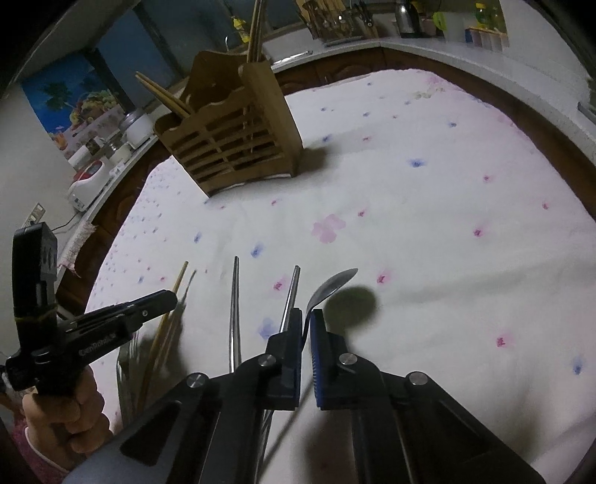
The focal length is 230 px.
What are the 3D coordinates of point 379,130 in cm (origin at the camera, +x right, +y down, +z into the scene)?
(9.7, -15.7, 24.6)

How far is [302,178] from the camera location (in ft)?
0.793

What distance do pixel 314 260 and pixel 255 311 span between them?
2.32 inches

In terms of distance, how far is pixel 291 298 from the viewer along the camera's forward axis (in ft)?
0.526

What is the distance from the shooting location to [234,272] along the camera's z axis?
0.641 ft

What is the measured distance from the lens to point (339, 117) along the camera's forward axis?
30.6 centimetres

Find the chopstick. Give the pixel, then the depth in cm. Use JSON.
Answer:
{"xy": [179, 279], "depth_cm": 21.8}

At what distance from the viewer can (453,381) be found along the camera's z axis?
0.090m

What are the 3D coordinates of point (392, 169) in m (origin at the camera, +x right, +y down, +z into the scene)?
(0.086, -0.082, 0.198)

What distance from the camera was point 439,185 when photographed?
16.6 cm

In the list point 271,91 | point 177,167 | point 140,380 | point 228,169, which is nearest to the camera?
point 140,380

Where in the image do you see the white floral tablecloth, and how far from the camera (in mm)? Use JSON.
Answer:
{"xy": [447, 223], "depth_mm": 144}

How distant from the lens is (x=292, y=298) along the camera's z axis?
0.160m

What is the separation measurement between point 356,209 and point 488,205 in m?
0.115

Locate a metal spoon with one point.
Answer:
(332,285)

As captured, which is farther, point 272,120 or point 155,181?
point 155,181

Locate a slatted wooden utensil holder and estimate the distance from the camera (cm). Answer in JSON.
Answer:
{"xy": [238, 138], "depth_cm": 22.1}

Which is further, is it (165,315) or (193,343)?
(165,315)

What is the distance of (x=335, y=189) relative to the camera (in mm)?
210

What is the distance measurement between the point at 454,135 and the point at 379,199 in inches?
5.61

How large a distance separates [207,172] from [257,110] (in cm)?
11.6
